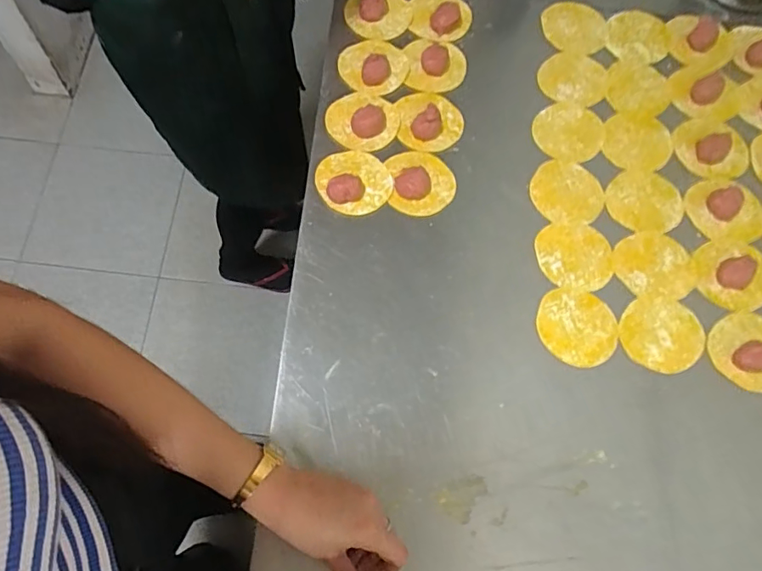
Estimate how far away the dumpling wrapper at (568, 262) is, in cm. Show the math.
Edge pixels: (536, 256), (611, 256)
True size ≈ 8.2 cm
Size in the image = 611 - 536 = 75 px
Focal length ≈ 510 px
Distance = focal length · true size / size in the image = 510 · 8.2 / 75 = 55.8 cm
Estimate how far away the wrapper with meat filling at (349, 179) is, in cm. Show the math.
Edge pixels: (314, 183), (393, 183)
True size ≈ 8.8 cm
Size in the image = 393 - 314 = 79 px
Distance = focal length · true size / size in the image = 510 · 8.8 / 79 = 56.8 cm
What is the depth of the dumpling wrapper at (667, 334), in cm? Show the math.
Edge pixels: (619, 334), (705, 334)
True size ≈ 8.9 cm
Size in the image = 705 - 619 = 86 px
Distance = focal length · true size / size in the image = 510 · 8.9 / 86 = 52.8 cm
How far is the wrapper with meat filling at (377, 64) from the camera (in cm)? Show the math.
Edge pixels: (337, 67), (408, 67)
True size ≈ 8.6 cm
Size in the image = 408 - 337 = 71 px
Distance = focal length · true size / size in the image = 510 · 8.6 / 71 = 61.8 cm
